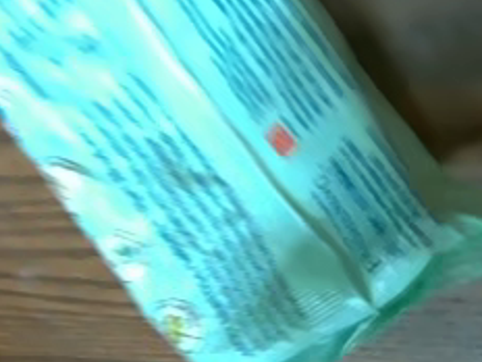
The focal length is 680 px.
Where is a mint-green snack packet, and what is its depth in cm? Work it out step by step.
Location: (121, 11)
Edge pixels: (82, 228), (327, 16)
Size in the image = √((327 - 82)² + (228 - 16)²) = 324 px
True size ≈ 6.5 cm
Distance = focal length · true size / size in the image = 680 · 6.5 / 324 = 13.6 cm
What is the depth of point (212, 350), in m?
0.142
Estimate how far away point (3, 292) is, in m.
0.202
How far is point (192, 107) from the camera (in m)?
0.128
